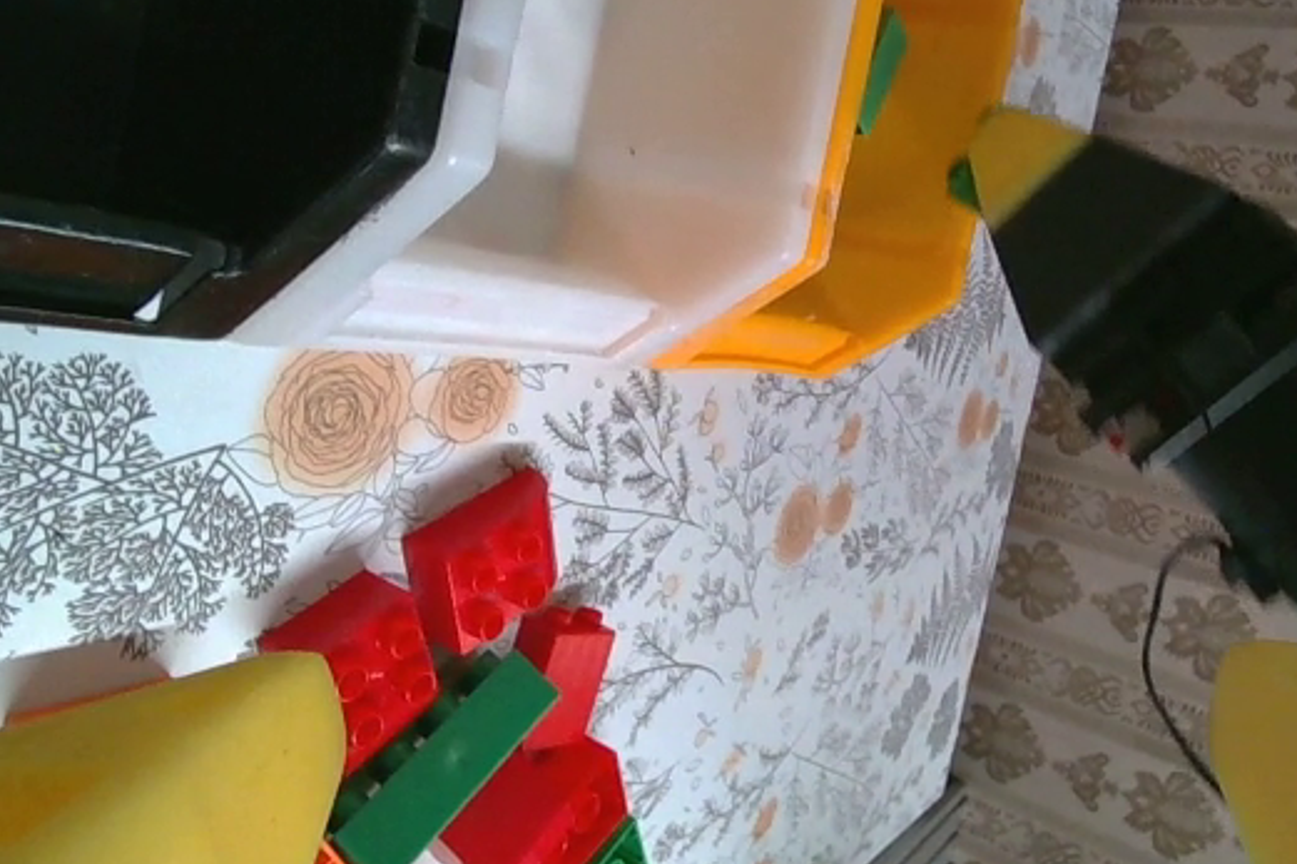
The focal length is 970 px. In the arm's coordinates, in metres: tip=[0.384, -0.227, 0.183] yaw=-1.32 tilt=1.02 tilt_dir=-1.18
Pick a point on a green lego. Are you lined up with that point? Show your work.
Green lego: pixel (416, 783)
Spot straight below the gripper: (19, 381)
Offset right in the picture ≈ 0.051 m
Offset up in the picture ≈ -0.124 m
Picture right, in the arm's axes = (cos(yaw), sin(yaw)) = (cos(-1.32), sin(-1.32)) = (0.248, -0.969)
Picture up, in the arm's axes = (-sin(yaw), cos(yaw)) = (0.969, 0.248)
Move = offset right × picture right + offset up × picture up = 0.051 × (0.248, -0.969) + (-0.124) × (0.969, 0.248) = (-0.108, -0.080) m
Target = tip + move = (0.384, -0.227) + (-0.108, -0.080) = (0.276, -0.307) m
Distance to move = √((-0.108)² + (-0.080)²) = 0.134 m
Lined up (within 0.02 m)? 0.134 ≥ 0.02, so no
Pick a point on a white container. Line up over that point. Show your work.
White container: pixel (616, 185)
Spot straight below the gripper: (19, 381)
Offset right in the picture ≈ 0.146 m
Offset up in the picture ≈ 0.014 m
Picture right, in the arm's axes = (cos(yaw), sin(yaw)) = (cos(-1.32), sin(-1.32)) = (0.248, -0.969)
Picture up, in the arm's axes = (-sin(yaw), cos(yaw)) = (0.969, 0.248)
Move = offset right × picture right + offset up × picture up = 0.146 × (0.248, -0.969) + 0.014 × (0.969, 0.248) = (0.050, -0.138) m
Target = tip + move = (0.384, -0.227) + (0.050, -0.138) = (0.434, -0.365) m
Distance to move = √(0.050² + (-0.138)²) = 0.147 m
Lined up already (within 0.02 m)? 0.147 ≥ 0.02, so no
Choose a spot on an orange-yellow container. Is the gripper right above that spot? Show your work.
Orange-yellow container: pixel (882, 270)
Spot straight below the gripper: (19, 381)
Offset right in the picture ≈ 0.255 m
Offset up in the picture ≈ -0.032 m, after correcting for the viewing angle (in raw pixels, the point is above the landing spot)
Picture right, in the arm's axes = (cos(yaw), sin(yaw)) = (cos(-1.32), sin(-1.32)) = (0.248, -0.969)
Picture up, in the arm's axes = (-sin(yaw), cos(yaw)) = (0.969, 0.248)
Move = offset right × picture right + offset up × picture up = 0.255 × (0.248, -0.969) + (-0.032) × (0.969, 0.248) = (0.032, -0.255) m
Target = tip + move = (0.384, -0.227) + (0.032, -0.255) = (0.416, -0.482) m
Distance to move = √(0.032² + (-0.255)²) = 0.257 m
Lined up (within 0.02 m)? 0.257 ≥ 0.02, so no
